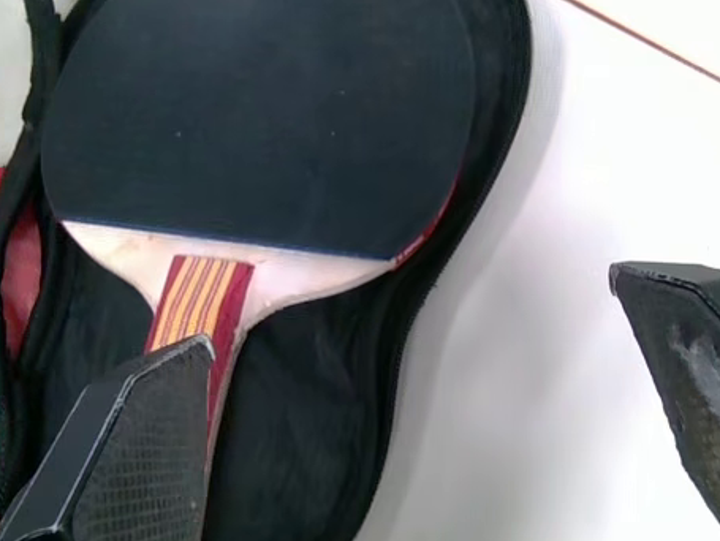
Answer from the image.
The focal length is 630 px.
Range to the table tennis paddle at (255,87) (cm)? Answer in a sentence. The distance between the lens and the table tennis paddle at (255,87) is 21.2 cm.
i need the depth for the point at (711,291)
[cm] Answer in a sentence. The point at (711,291) has a depth from the camera of 7.5 cm.
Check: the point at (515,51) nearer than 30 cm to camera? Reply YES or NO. YES
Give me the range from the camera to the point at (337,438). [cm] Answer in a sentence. Looking through the camera, the point at (337,438) is about 17.7 cm away.
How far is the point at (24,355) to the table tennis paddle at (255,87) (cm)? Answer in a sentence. In the real scene, the point at (24,355) and the table tennis paddle at (255,87) are separated by 11.4 cm, point to point.
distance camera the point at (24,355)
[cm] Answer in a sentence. Along the camera's viewing axis, the point at (24,355) is 19.0 cm out.
